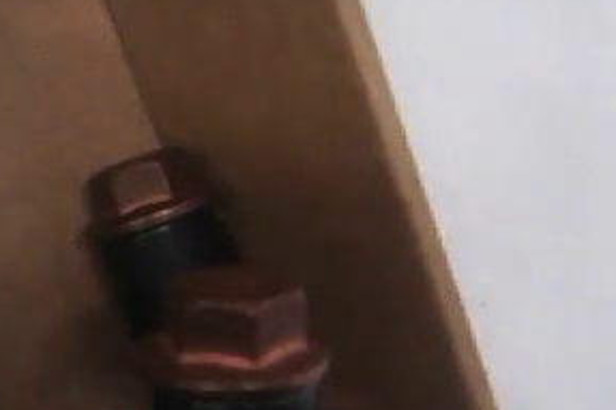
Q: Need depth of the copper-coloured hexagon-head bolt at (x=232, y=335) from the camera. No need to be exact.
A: 4 in
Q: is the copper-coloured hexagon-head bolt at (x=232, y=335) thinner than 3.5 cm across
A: Yes
